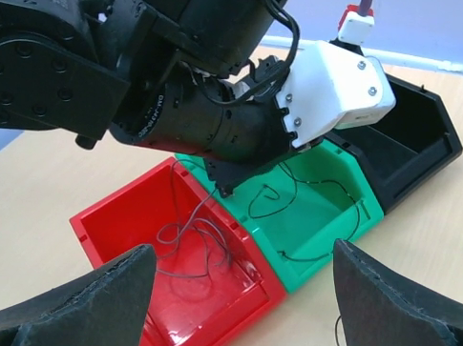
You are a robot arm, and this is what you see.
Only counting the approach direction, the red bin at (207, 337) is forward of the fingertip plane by 28 millimetres.
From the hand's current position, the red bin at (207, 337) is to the left.
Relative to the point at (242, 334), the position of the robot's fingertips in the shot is higher.
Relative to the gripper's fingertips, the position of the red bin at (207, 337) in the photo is lower.
